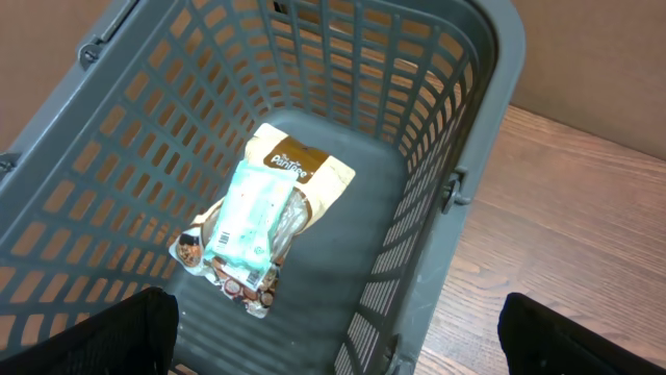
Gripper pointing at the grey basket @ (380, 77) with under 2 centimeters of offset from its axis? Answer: nope
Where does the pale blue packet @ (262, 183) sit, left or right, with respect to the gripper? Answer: left
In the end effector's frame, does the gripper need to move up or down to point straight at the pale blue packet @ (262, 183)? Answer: down
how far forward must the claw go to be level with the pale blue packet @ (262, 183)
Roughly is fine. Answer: 31 centimeters
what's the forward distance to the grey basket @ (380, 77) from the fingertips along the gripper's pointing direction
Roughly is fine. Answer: 30 centimeters
